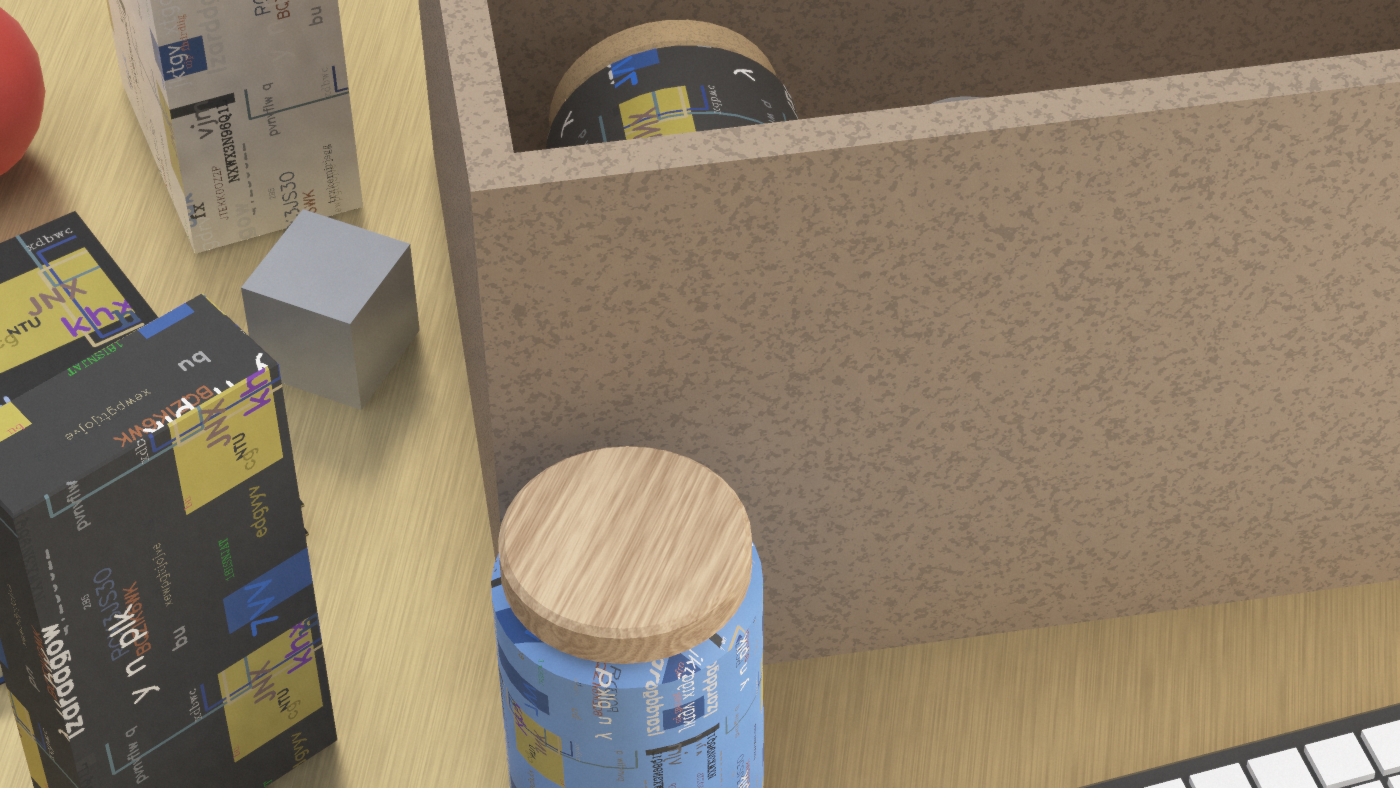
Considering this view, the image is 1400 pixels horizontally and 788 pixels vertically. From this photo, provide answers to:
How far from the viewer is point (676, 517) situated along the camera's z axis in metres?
0.920

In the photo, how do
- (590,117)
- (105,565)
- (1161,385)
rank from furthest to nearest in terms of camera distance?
(590,117) → (1161,385) → (105,565)

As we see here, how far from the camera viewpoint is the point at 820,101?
121.0 cm

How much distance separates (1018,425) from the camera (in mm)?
982

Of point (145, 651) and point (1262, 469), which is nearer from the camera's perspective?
point (145, 651)

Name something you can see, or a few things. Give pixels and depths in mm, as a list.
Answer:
- block [333,307]: 1101 mm

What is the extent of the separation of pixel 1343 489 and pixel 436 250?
34.4 centimetres

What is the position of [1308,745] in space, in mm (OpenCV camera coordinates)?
(186, 108, 1000)

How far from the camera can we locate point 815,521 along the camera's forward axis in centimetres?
100.0

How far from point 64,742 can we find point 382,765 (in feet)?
0.384

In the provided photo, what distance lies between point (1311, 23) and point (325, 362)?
0.392m

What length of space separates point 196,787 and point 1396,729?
0.367 meters

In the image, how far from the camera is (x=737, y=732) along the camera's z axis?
3.098 feet

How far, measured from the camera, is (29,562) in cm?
88.0

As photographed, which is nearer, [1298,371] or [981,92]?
[1298,371]

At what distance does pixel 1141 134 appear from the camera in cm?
90.3

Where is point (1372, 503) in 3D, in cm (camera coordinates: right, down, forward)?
(21.3, 3.5, 103.6)

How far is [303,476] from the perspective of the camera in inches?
43.51
